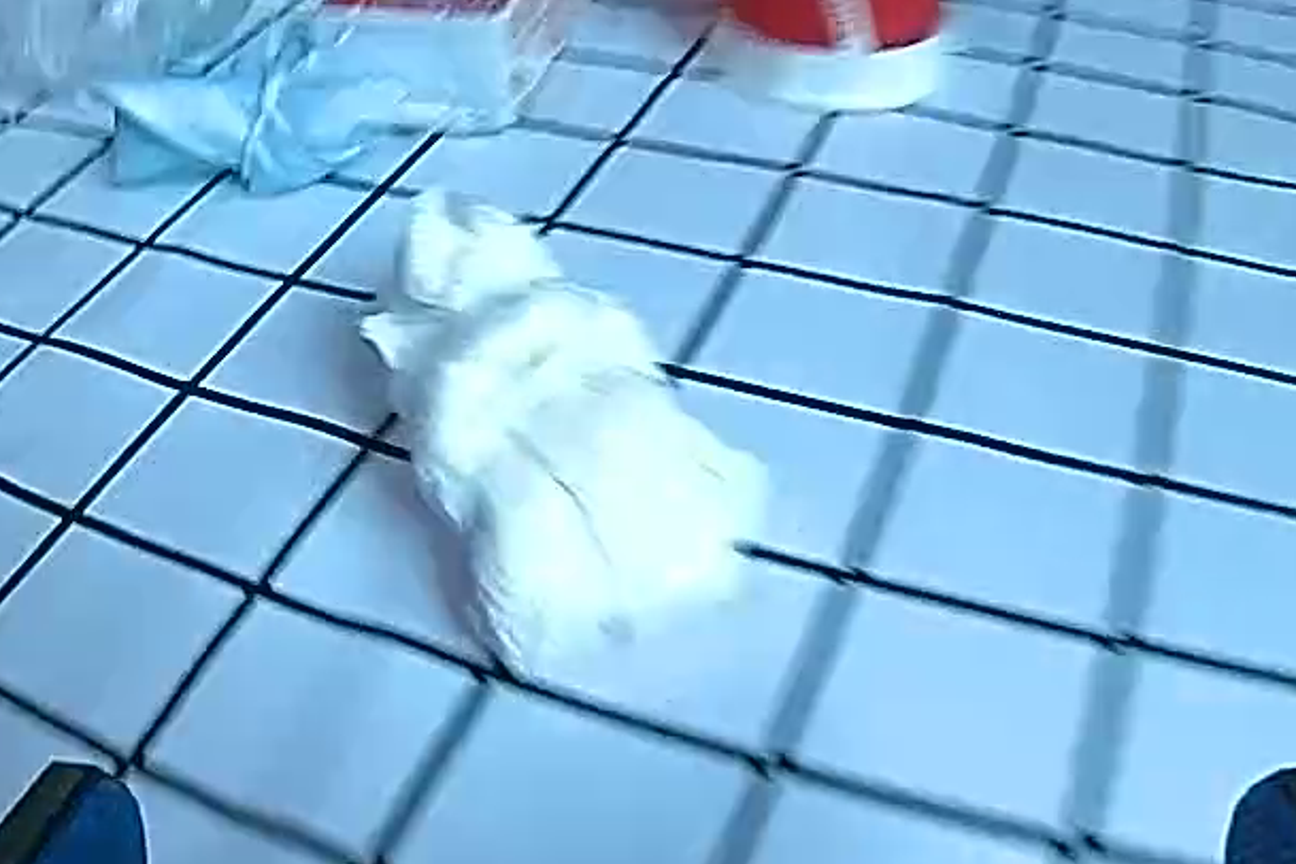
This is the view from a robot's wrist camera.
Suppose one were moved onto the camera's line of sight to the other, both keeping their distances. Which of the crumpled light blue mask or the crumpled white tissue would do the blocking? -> the crumpled white tissue
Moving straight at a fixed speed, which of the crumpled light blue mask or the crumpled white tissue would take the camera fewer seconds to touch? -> the crumpled white tissue
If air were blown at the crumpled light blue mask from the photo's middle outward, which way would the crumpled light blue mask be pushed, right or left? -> left
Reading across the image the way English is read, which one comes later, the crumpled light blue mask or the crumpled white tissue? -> the crumpled white tissue
